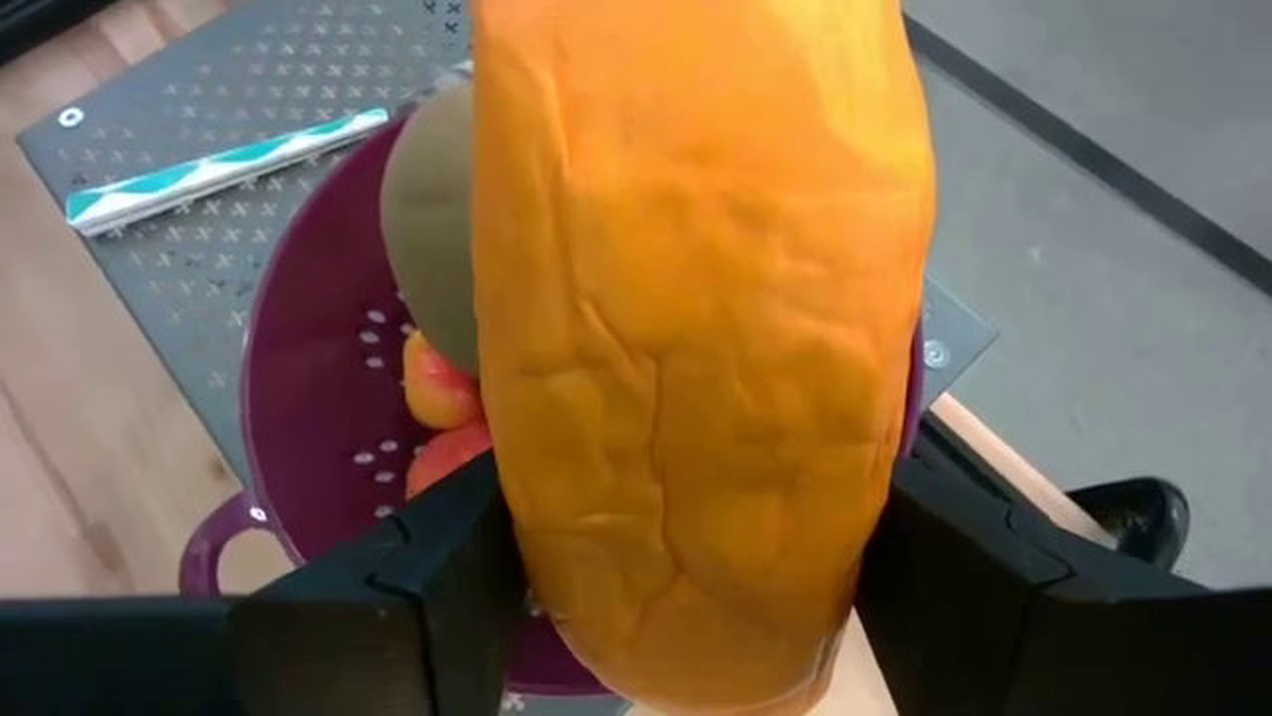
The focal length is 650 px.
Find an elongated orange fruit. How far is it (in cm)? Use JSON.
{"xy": [704, 185], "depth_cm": 6.4}
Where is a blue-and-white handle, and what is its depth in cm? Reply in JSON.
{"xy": [104, 207], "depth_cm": 23.3}
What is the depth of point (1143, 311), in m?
1.252
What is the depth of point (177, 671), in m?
0.034
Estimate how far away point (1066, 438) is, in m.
1.169
